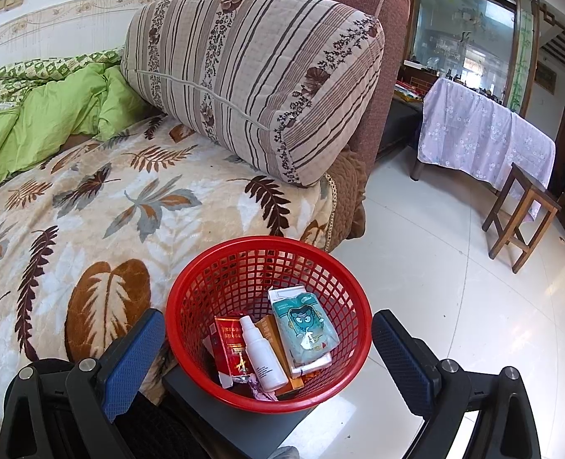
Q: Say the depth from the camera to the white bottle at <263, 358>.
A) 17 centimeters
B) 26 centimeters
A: B) 26 centimeters
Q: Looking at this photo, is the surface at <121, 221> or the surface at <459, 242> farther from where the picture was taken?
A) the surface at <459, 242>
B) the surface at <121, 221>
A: A) the surface at <459, 242>
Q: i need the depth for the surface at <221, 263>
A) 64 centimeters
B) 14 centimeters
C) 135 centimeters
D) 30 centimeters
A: D) 30 centimeters
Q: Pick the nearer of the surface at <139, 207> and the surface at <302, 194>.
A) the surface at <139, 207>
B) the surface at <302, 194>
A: A) the surface at <139, 207>
